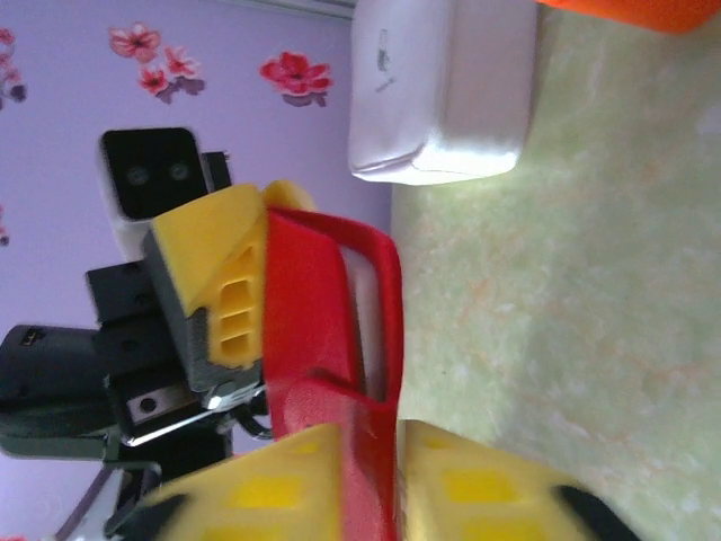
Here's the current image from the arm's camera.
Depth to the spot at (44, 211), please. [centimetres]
Around 62.6 cm.
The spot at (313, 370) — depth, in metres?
Around 0.116 m.
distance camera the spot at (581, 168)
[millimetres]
Around 324 mm.
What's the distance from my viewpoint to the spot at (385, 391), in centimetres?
Around 9.3 cm.
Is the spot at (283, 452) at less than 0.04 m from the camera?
No.
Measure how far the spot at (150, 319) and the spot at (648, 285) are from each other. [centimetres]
Around 28.1 cm.
